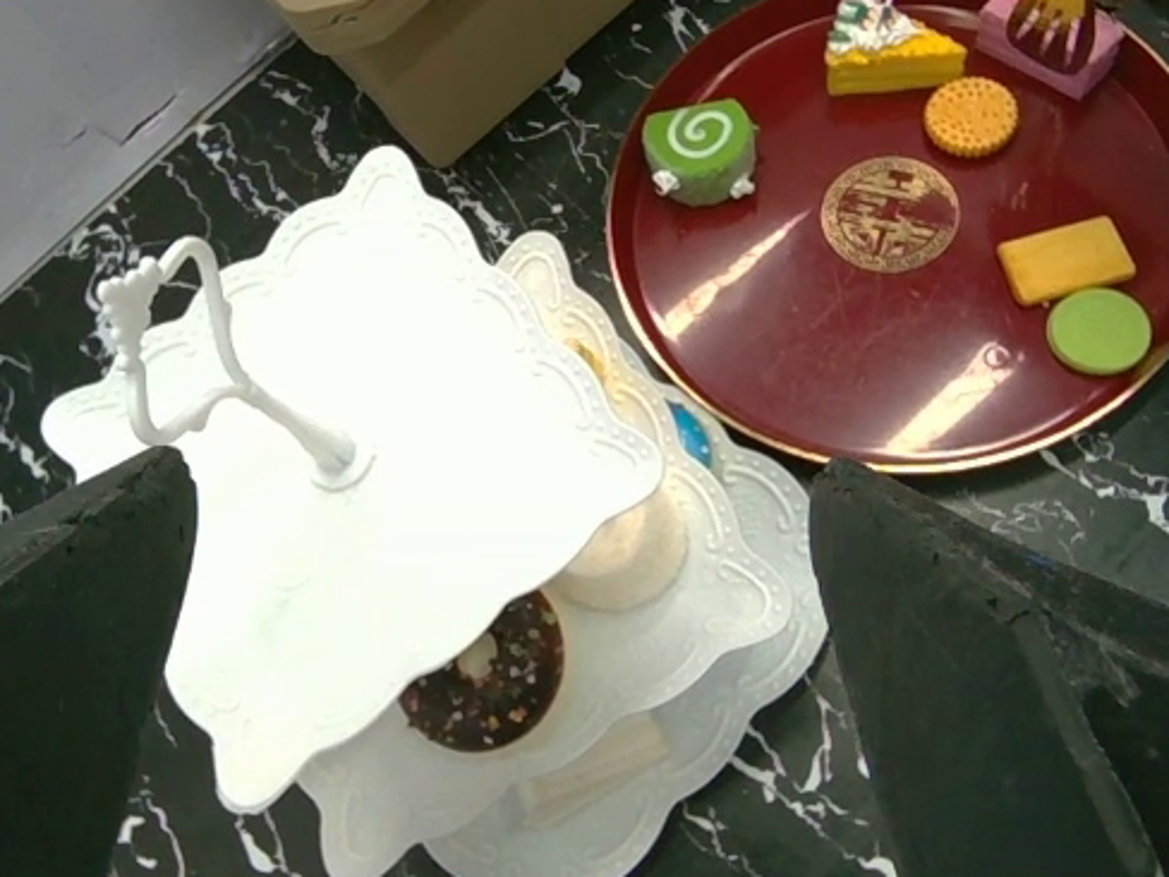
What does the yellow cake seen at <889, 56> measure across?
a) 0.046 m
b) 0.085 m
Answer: a
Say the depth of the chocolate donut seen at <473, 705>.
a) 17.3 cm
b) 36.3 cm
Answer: b
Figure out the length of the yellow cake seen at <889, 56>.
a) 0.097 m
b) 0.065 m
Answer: b
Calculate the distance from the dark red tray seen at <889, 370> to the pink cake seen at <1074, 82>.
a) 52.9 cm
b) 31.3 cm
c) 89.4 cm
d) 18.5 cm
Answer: d
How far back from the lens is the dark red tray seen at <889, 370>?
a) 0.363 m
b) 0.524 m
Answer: b
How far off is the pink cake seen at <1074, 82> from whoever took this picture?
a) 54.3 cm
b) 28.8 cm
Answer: a
